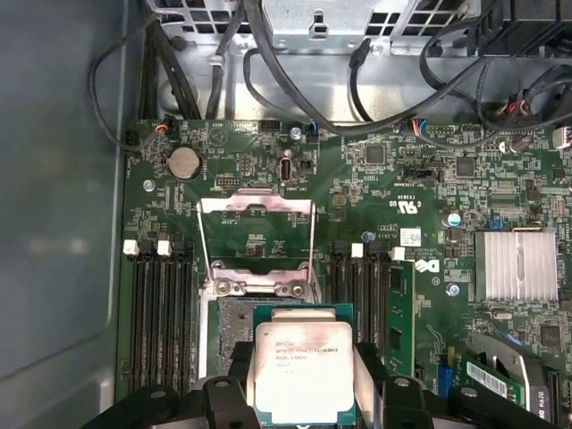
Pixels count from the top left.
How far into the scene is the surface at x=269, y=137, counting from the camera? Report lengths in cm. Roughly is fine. 23 cm.
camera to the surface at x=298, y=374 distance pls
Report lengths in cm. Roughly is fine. 15 cm.
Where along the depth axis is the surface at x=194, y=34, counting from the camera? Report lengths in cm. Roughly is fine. 24 cm.
